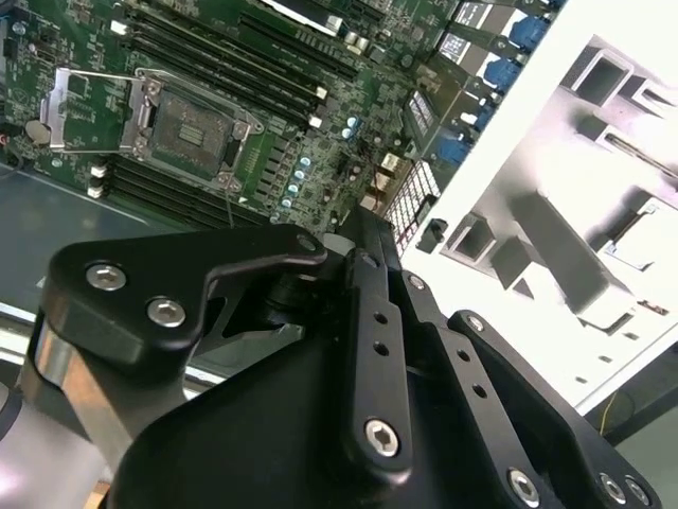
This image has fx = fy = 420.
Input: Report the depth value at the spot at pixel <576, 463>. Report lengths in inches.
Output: Roughly 3.1 inches.
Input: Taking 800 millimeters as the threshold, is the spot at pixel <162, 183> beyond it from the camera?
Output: No.
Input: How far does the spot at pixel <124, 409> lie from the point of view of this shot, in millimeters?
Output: Roughly 63 millimeters.
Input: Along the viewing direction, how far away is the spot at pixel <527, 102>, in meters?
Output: Roughly 0.172 meters.
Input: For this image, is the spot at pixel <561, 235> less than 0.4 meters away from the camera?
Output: Yes.
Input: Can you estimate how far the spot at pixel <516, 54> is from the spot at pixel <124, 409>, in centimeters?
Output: Roughly 20.5 centimeters.
